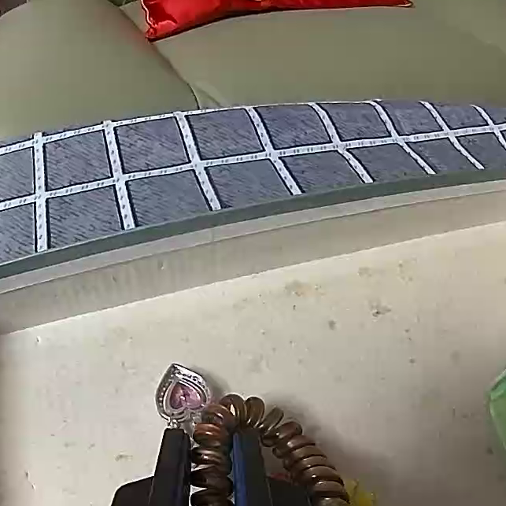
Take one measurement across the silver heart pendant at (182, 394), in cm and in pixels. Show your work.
True size ≈ 1.8 cm
Opposite edges: (165, 421), (197, 373)
Size in pixels = √((197 − 165)² + (421 − 373)²) = 58 px
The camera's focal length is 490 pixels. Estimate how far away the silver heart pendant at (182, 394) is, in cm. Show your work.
Depth = focal length × true size ÷ size in pixels = 490 × 1.8 ÷ 58 = 15.2 cm
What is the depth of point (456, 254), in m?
0.193
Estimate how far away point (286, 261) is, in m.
0.184
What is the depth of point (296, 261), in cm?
18.5
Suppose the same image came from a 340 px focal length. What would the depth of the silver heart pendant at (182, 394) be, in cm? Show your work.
Depth = focal length × true size ÷ size in pixels = 340 × 1.8 ÷ 58 = 10.6 cm
